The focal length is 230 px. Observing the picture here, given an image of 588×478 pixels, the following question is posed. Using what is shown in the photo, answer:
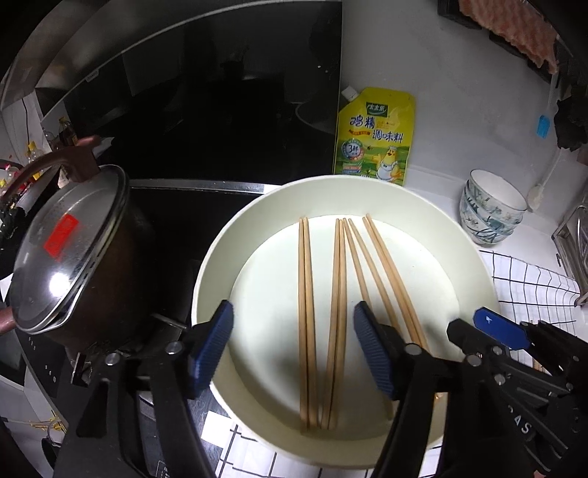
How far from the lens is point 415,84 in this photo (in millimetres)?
237

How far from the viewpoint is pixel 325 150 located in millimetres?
290

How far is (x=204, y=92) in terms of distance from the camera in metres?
0.245

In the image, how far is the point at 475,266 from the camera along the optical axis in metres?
0.188

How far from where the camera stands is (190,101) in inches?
10.16

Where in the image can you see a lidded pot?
(70, 254)

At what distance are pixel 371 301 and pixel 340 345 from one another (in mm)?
58

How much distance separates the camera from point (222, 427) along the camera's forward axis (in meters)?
0.160

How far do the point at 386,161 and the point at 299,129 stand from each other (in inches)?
6.02

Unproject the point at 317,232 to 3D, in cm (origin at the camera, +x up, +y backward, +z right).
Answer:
(1.8, -27.5, 2.9)

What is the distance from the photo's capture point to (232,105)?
0.258m

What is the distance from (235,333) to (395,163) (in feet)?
1.106

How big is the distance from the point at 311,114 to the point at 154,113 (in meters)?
0.264

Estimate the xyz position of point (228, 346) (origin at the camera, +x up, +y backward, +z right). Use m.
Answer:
(-0.095, -0.194, -0.063)

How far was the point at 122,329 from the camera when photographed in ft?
0.479

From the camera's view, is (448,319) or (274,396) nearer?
(274,396)

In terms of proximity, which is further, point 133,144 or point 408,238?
point 133,144
